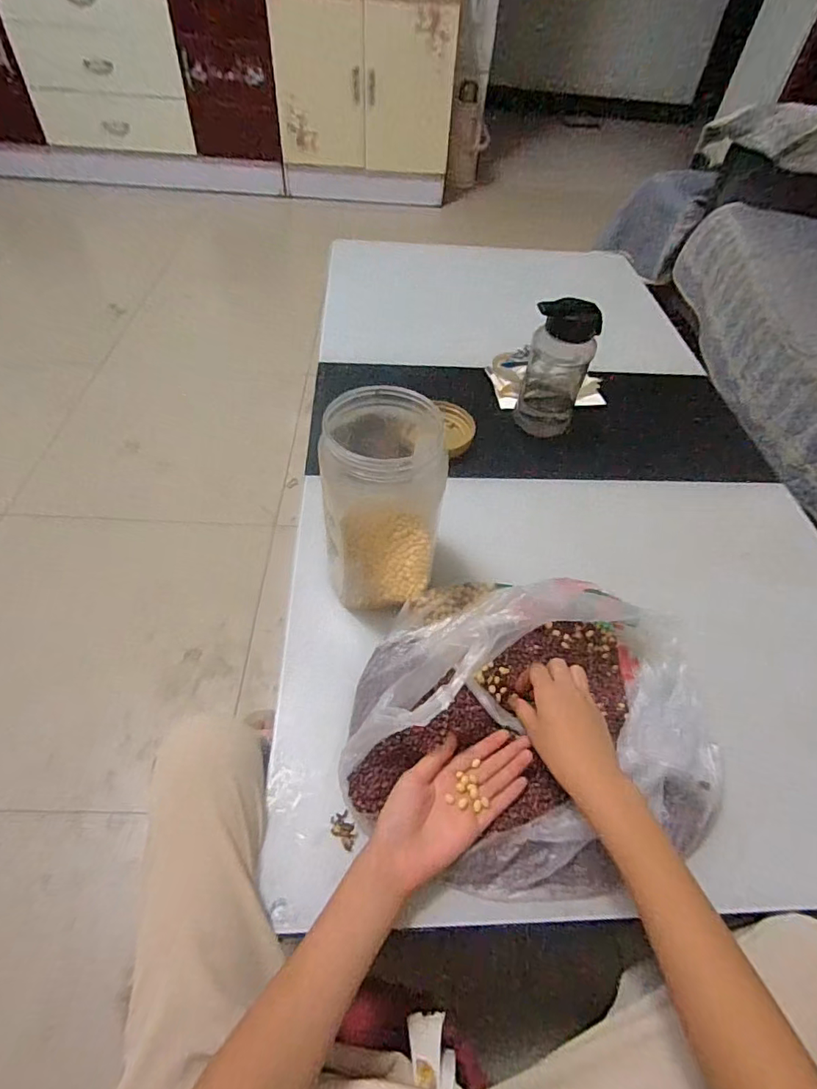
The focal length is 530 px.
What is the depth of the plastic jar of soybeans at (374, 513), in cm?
52.6
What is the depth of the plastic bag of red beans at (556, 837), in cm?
46.4
